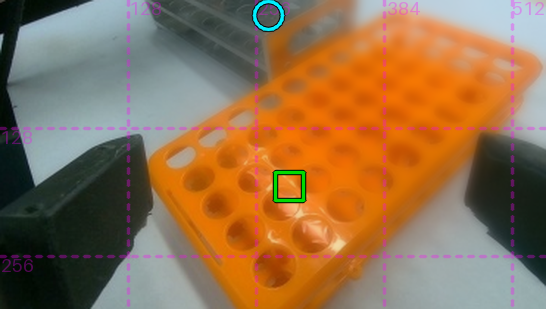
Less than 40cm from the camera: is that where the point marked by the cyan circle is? Yes.
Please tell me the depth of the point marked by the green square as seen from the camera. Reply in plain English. The camera is 16.8cm from the point marked by the green square.
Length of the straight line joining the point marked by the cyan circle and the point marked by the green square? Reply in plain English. The distance is about 14.7cm.
